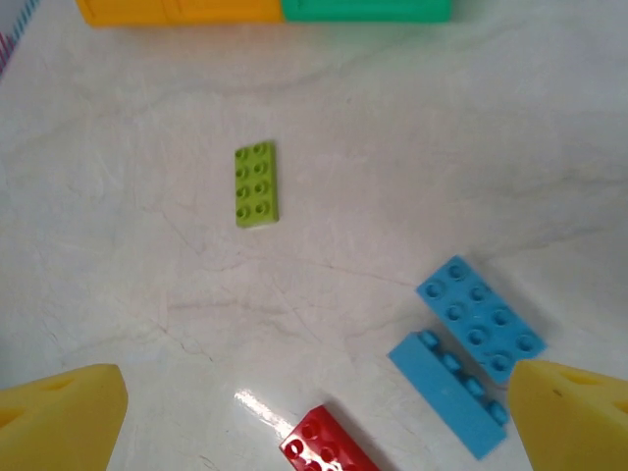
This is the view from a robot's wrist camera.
If this photo were mirrored by mistake, on which side of the blue brick at 494,334 would the lime green brick at 256,167 appear, right or left? -> right
From the camera's view, which side of the gripper is the blue brick at 494,334 on, right or left? -> right
Treated as a south-up map, would the lime green brick at 256,167 lie to the south of the red lego at 319,445? -> yes
Would the camera flash's light be weaker by the time it reached the blue brick at 494,334 than at the lime green brick at 256,167? -> no
